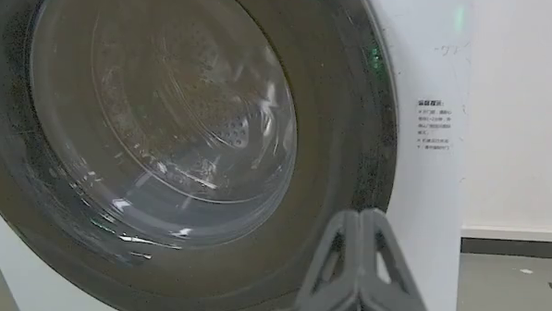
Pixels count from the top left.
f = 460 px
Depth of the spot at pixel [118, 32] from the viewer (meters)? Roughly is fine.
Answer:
0.51 m.
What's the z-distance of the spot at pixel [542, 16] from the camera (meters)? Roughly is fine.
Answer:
0.76 m.
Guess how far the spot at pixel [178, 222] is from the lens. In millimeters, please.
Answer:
571 mm.
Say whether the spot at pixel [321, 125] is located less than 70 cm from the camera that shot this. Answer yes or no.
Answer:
Yes.
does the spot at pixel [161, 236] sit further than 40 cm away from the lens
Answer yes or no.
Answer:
Yes.
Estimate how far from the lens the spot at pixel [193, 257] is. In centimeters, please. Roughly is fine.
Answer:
53 cm.
